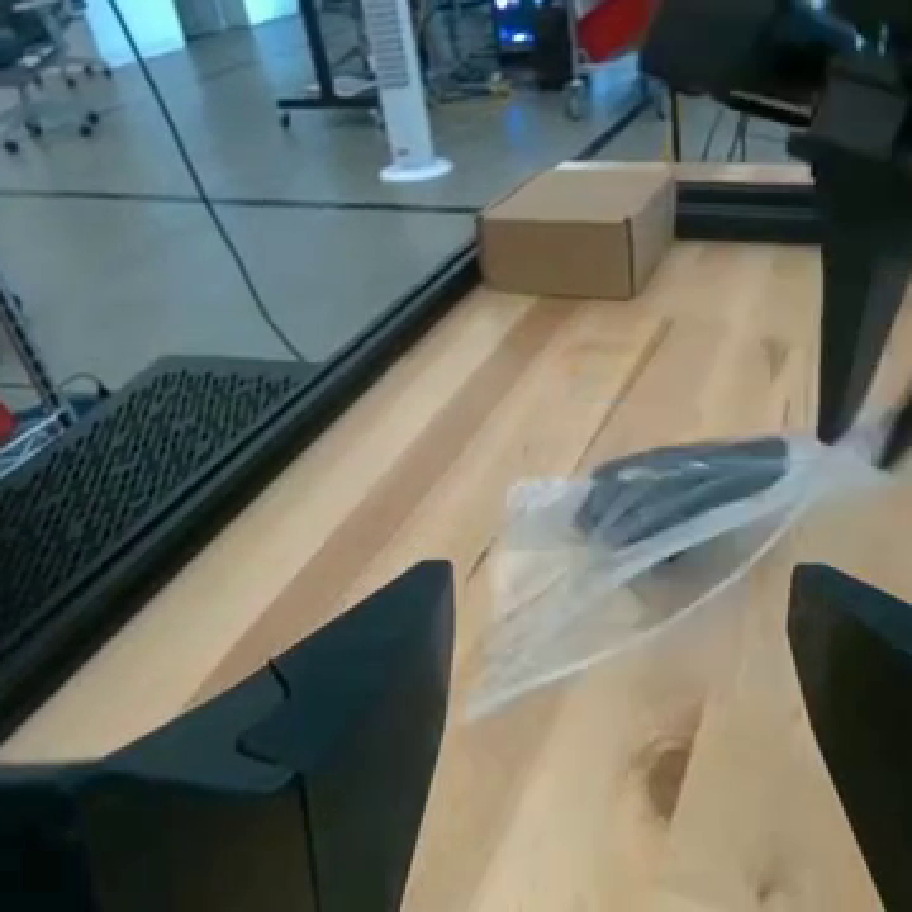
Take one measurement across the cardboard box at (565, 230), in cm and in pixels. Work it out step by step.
Real span ≈ 13.2 cm
Edges: (480, 230), (672, 230)
Span in pixels = 672 − 480 = 192 px
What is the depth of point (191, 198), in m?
3.37
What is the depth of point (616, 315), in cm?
50.9
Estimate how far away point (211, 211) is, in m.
3.12
